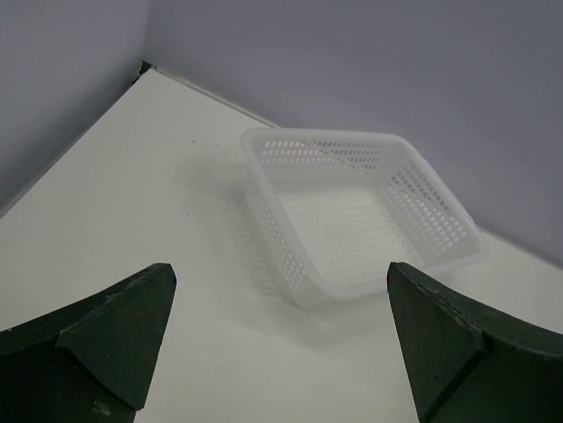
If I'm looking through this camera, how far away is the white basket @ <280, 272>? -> In camera coordinates, the white basket @ <280, 272> has a depth of 19.5 in.
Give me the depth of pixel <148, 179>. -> Pixel <148, 179> appears at a camera distance of 21.1 in.
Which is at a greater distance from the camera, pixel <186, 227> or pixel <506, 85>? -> Comparing pixel <506, 85> and pixel <186, 227>, the more distant object is pixel <506, 85>.
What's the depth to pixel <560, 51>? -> In camera coordinates, pixel <560, 51> has a depth of 22.8 in.
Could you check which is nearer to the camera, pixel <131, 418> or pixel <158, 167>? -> Of pixel <131, 418> and pixel <158, 167>, the lower depth value goes to pixel <131, 418>.
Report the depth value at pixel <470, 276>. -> From the viewpoint of this photo, pixel <470, 276> is 27.0 in away.
